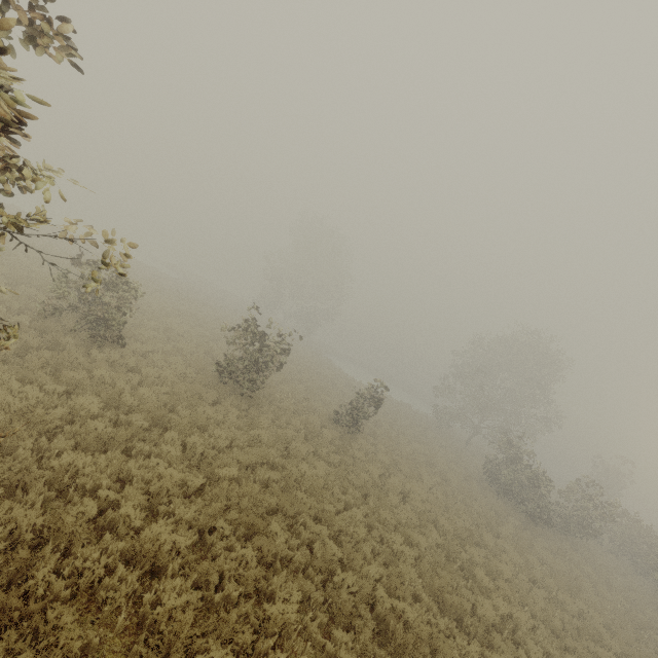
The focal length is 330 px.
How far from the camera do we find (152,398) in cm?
1020

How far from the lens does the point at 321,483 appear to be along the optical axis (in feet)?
33.1

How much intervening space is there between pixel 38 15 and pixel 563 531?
29.2m

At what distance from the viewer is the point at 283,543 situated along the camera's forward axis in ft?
24.3

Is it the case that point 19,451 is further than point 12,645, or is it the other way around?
point 19,451

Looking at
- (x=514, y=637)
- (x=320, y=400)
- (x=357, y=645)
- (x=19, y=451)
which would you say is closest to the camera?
(x=357, y=645)

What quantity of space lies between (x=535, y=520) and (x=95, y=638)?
2386 centimetres

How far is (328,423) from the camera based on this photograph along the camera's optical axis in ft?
59.3

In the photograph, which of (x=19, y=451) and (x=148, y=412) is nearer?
(x=19, y=451)

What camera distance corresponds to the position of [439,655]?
657cm

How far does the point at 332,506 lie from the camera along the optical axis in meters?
9.83

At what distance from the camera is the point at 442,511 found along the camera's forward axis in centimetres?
1443

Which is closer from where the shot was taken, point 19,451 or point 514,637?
point 19,451

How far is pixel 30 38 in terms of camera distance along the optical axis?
121 inches

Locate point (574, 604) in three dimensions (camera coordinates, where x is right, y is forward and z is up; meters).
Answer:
(9.12, 12.23, -10.23)

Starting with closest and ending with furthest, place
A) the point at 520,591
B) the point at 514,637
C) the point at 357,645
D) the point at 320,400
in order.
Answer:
1. the point at 357,645
2. the point at 514,637
3. the point at 520,591
4. the point at 320,400

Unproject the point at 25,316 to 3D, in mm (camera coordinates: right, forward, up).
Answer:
(-9855, 10672, 417)

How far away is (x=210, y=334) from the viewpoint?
23031 mm

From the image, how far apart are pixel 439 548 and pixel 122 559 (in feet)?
32.4

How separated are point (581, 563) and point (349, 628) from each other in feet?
58.4

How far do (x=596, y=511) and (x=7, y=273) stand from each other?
32.8m

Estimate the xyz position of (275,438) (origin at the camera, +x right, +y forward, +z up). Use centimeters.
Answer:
(-190, 1159, -386)
